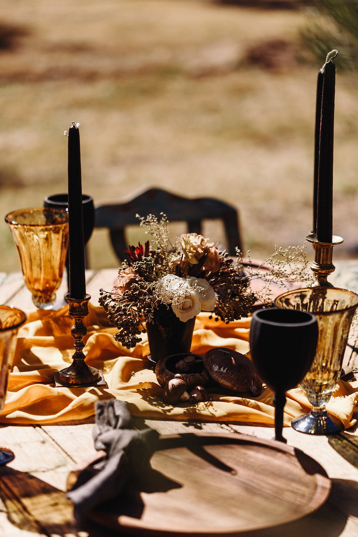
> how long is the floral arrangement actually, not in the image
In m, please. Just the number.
0.32
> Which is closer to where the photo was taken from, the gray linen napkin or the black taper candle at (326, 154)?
gray linen napkin
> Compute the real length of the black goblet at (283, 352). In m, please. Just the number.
0.16
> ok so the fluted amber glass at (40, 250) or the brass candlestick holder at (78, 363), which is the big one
fluted amber glass
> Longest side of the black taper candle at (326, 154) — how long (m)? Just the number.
0.27
